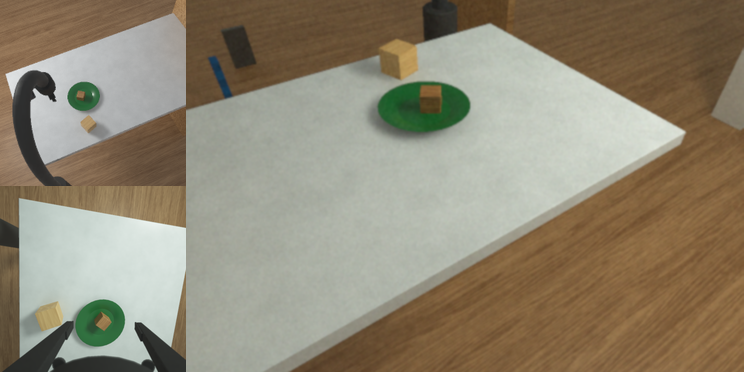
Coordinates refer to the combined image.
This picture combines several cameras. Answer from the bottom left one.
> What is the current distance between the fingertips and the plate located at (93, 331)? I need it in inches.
Right now, the plate located at (93, 331) is 12.7 inches from the gripper tips.
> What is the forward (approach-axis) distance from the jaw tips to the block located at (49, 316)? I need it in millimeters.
Along where the gripper points, the separation between its tips and the block located at (49, 316) is 198 millimeters.
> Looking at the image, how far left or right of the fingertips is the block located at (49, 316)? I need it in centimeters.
In the left-right direction, the block located at (49, 316) is displaced from the claw by 14.6 centimeters to the left.
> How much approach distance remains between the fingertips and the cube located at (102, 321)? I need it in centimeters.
Only counting the approach direction, the cube located at (102, 321) is forward of the fingertip plane by 24.7 centimeters.
